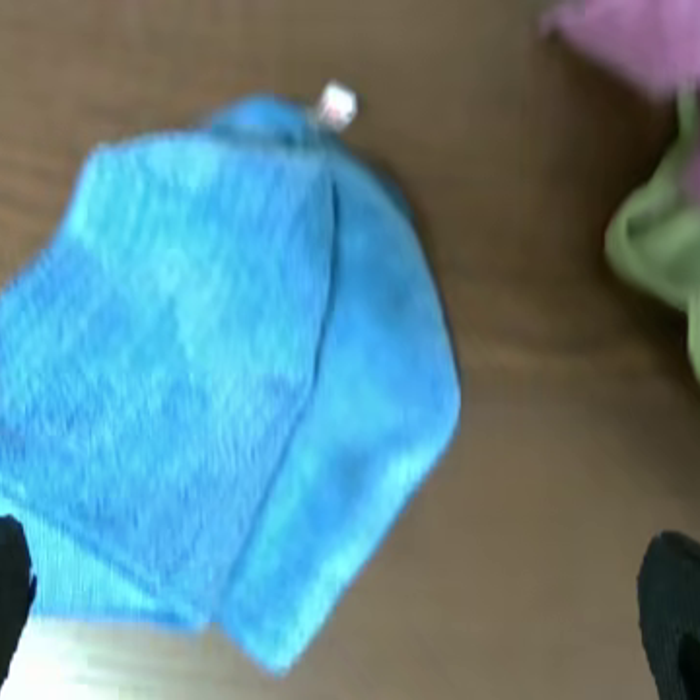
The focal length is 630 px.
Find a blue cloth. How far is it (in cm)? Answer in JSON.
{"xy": [195, 399], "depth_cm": 26.9}
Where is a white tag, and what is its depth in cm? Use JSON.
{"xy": [339, 100], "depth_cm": 31.2}
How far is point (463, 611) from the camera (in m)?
0.28
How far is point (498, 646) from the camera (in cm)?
28.5
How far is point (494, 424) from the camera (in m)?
0.30
